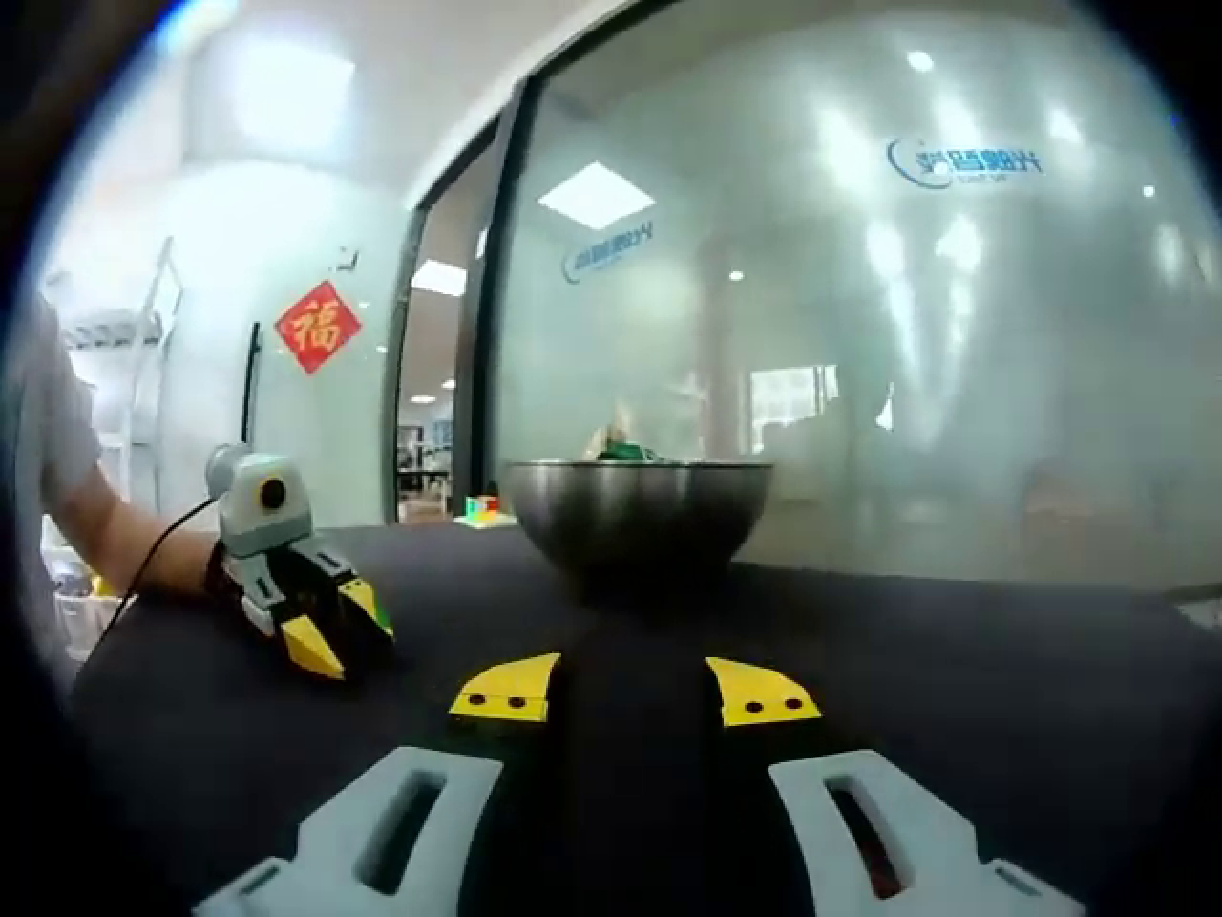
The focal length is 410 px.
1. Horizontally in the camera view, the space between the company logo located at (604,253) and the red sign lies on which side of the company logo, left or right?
left
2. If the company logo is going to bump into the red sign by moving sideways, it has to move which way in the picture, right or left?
left
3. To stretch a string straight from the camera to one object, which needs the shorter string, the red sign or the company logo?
the company logo
